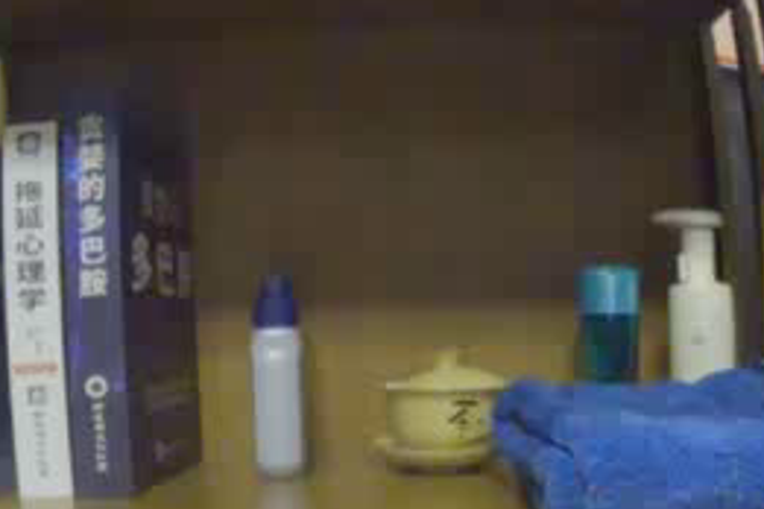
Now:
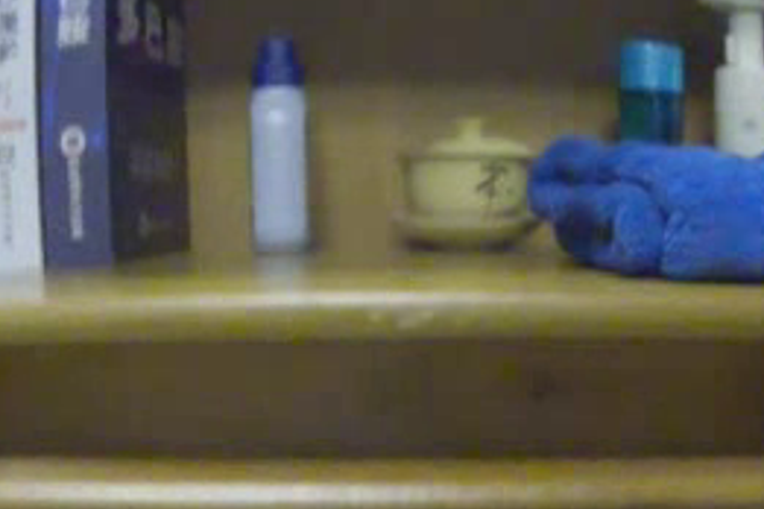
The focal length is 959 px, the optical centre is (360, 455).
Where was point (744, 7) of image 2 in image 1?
[695, 225]
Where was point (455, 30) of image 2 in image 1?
[436, 249]
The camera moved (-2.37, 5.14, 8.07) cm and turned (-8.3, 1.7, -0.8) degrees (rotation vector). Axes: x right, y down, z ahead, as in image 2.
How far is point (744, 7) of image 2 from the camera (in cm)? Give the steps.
Same point in image 1: (695, 225)
Lens distortion: too large to triangulate
Estimated depth ≈ 48.6 cm
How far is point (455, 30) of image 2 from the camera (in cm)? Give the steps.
Same point in image 1: (436, 249)
Lens distortion: too large to triangulate
Estimated depth ≈ 57.4 cm
